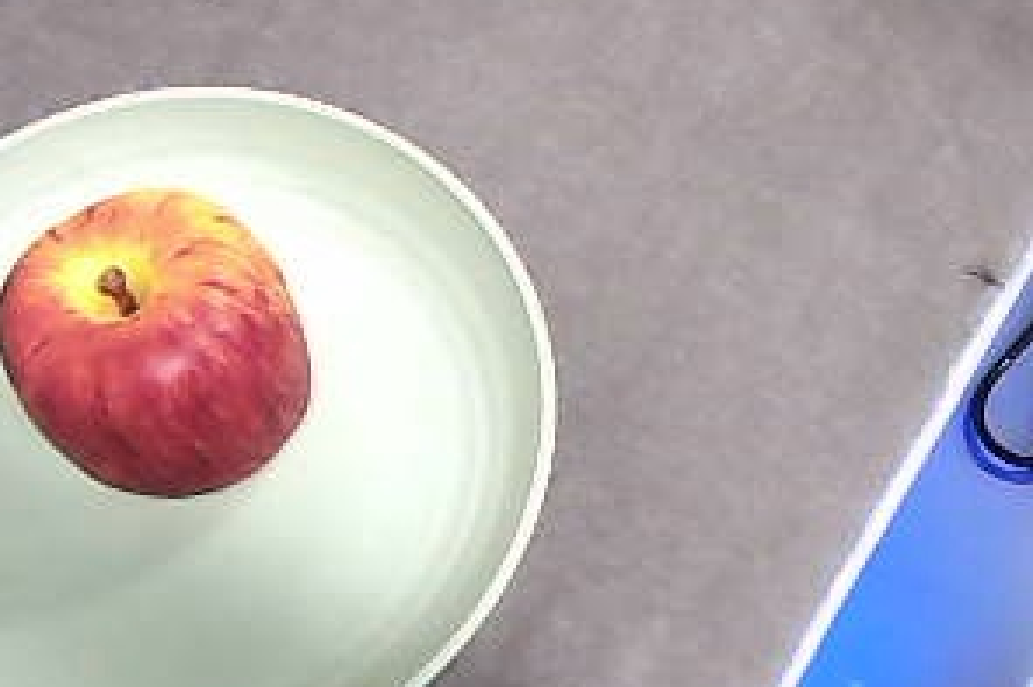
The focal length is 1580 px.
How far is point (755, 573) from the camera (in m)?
0.414
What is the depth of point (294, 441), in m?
0.429
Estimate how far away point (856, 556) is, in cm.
41.5
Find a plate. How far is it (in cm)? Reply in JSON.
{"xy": [354, 584], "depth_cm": 41.4}
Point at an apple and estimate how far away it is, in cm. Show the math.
Position in the image: (155, 336)
Endpoints: (92, 207), (219, 487)
Size in the image = sqrt((219 - 92)**2 + (487 - 207)**2) = 307 px
Actual size ~ 7.5 cm
Depth = focal length * actual size / size in the image = 1580 * 7.5 / 307 = 38.6 cm
